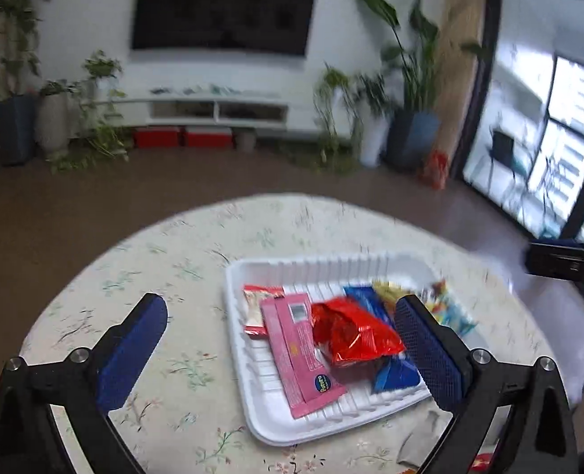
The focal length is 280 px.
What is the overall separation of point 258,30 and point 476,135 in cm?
220.7

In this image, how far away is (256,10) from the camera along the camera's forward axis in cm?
145.5

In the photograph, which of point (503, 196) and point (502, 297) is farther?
point (503, 196)

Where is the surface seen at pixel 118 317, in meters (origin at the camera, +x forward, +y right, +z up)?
(0.240, -0.180, -0.087)

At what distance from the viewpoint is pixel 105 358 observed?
0.202 ft

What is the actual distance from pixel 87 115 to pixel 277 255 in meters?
1.792

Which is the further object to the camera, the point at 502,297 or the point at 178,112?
the point at 178,112

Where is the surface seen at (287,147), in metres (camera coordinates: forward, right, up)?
(2.060, -0.028, 0.694)

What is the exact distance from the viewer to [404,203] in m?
1.728

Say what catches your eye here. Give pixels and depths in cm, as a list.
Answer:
- small red-and-white candy packet (256,305): 27.7 cm
- white ribbed plastic tray (271,423): 18.0 cm
- long pink foil snack bar (300,356): 23.2 cm

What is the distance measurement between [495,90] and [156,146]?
3.171 meters

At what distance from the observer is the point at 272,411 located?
19.6 cm

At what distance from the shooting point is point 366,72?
6.465ft

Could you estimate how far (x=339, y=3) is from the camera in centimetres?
155.9

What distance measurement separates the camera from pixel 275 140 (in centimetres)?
213.0

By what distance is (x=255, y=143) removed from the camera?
6.588ft

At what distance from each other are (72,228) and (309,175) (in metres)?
1.435

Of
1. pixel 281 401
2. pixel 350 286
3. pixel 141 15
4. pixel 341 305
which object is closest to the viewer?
pixel 281 401
